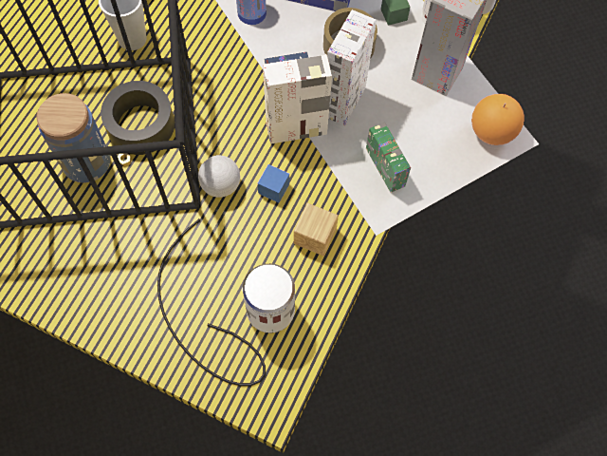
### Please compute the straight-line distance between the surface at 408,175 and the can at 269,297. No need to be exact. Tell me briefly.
About 1 ft.

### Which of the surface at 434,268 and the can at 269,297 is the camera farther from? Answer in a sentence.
The surface at 434,268 is further.

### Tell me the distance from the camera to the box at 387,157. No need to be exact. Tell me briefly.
Close to 4 ft.

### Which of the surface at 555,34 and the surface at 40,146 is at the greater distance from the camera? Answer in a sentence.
The more distant is the surface at 555,34.

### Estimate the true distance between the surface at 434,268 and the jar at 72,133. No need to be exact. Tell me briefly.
Roughly 4 ft.

